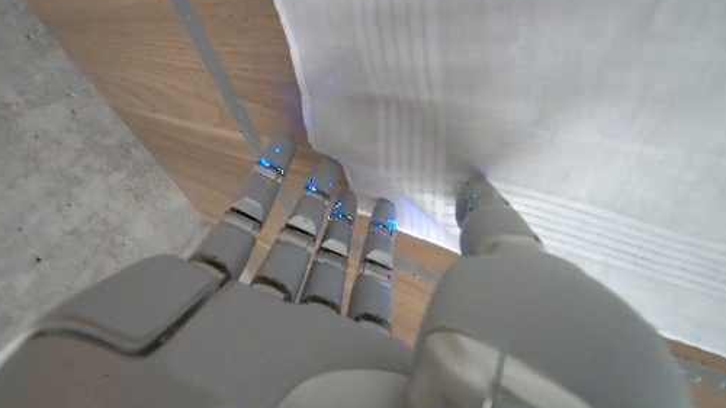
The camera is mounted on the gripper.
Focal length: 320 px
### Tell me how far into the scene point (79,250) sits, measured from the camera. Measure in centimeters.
28.5 centimeters

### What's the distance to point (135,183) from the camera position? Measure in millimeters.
320 millimeters

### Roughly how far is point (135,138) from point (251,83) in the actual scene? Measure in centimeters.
22.5 centimeters

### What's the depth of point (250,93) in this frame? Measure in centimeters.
17.9 centimeters

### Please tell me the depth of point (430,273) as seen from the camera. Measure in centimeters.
21.6 centimeters

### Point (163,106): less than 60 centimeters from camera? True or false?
True

